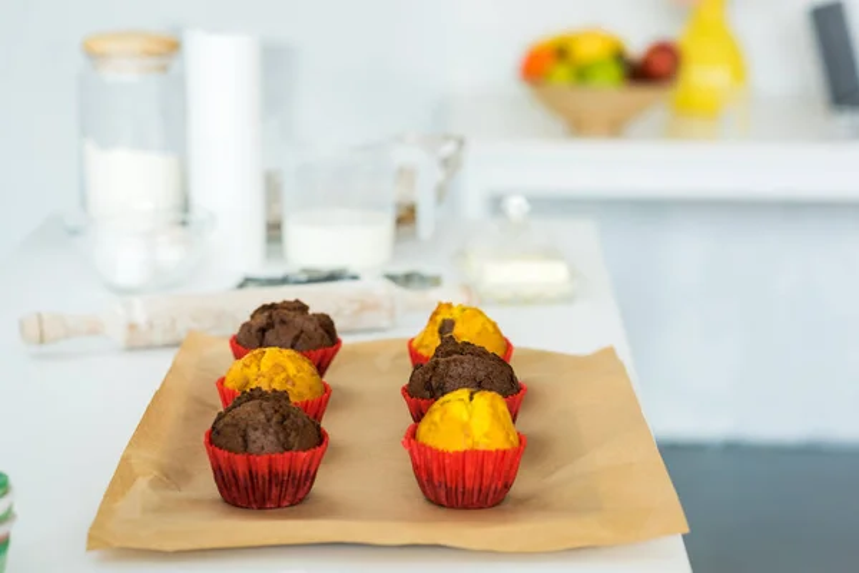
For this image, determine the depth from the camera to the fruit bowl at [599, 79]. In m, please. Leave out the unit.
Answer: 3.10
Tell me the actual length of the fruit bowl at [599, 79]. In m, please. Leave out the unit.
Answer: 0.23
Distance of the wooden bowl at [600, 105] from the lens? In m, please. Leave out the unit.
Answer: 3.11
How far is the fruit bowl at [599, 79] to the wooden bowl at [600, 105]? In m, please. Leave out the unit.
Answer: 0.04
